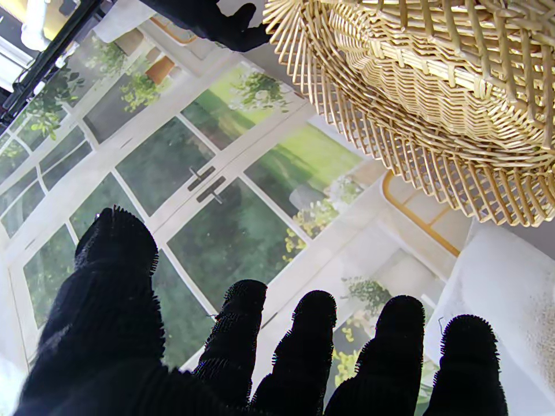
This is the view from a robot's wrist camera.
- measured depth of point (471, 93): 27 centimetres.
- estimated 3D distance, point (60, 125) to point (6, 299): 52 centimetres.
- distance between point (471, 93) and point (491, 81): 13 centimetres.
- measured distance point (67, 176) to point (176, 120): 35 centimetres.
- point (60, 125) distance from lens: 96 centimetres.
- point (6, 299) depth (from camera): 77 centimetres.
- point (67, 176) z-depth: 87 centimetres.
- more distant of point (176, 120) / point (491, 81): Point (176, 120).
